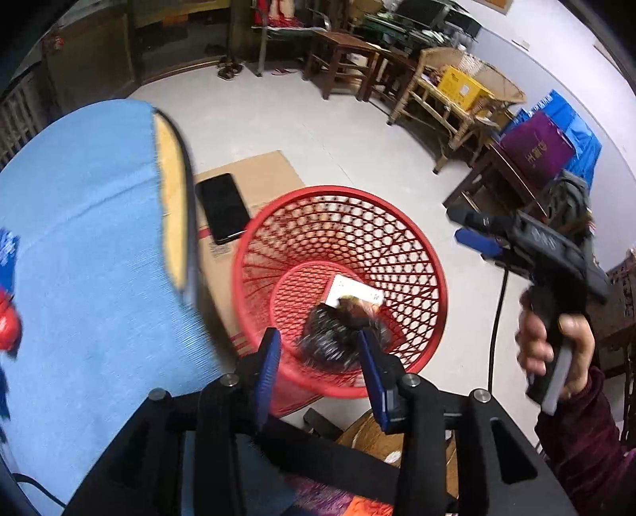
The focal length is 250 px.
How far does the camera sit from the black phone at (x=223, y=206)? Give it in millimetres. about 387 millimetres
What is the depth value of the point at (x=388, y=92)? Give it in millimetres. about 1536 millimetres
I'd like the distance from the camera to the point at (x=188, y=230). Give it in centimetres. about 17.5 centimetres
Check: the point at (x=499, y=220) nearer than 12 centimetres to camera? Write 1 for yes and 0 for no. 0
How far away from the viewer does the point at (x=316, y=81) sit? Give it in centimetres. about 153.8 centimetres
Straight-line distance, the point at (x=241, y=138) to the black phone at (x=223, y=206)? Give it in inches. about 37.9 inches
